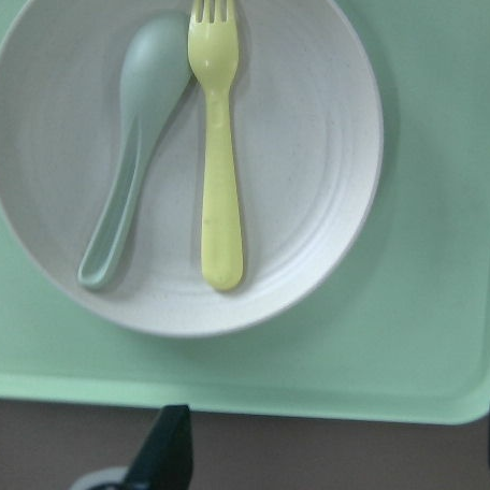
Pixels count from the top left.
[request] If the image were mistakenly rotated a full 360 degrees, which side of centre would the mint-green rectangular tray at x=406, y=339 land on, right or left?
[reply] Right
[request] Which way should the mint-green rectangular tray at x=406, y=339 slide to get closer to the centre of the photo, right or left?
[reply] Left
